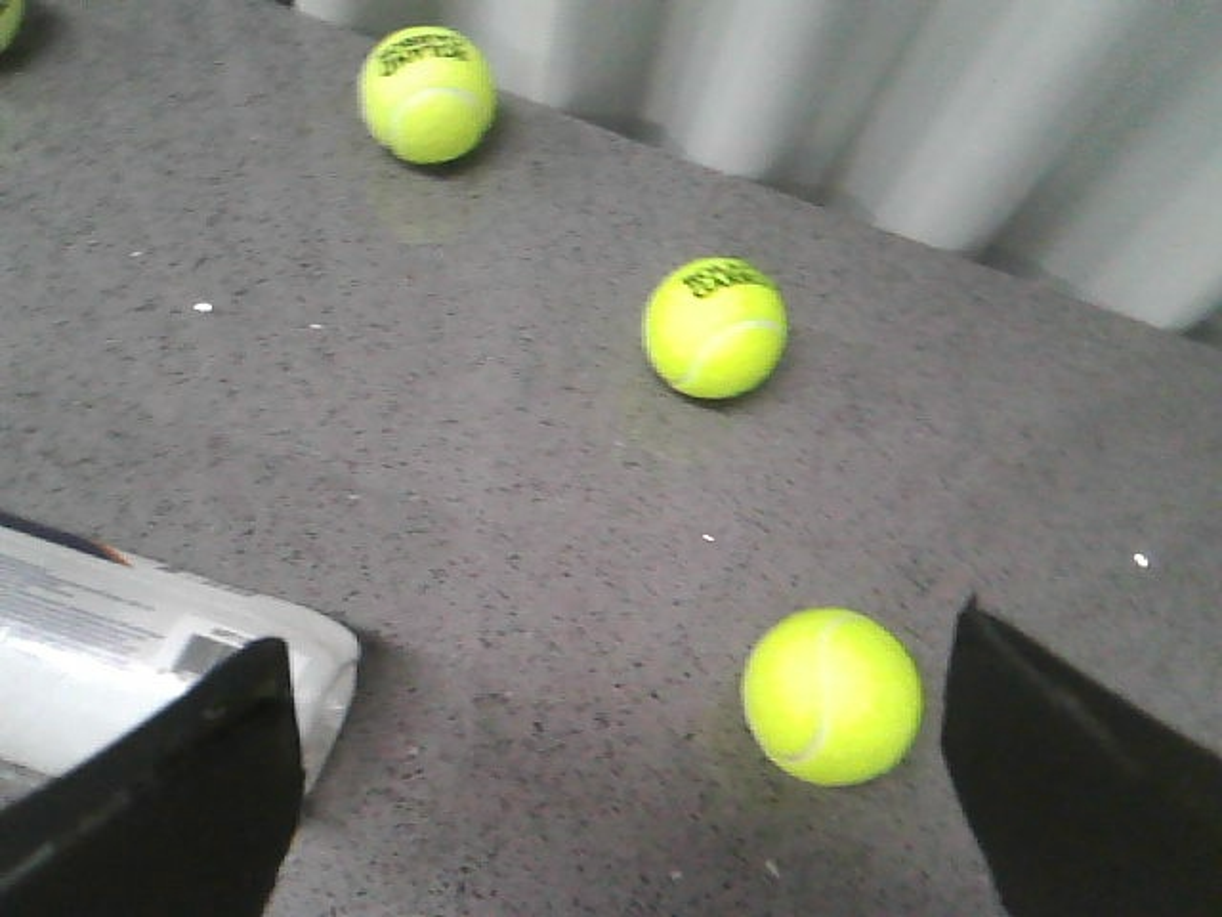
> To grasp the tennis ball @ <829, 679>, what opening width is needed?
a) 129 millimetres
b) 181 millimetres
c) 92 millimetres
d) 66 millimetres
d) 66 millimetres
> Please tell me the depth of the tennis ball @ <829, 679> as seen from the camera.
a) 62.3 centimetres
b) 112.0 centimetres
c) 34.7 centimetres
c) 34.7 centimetres
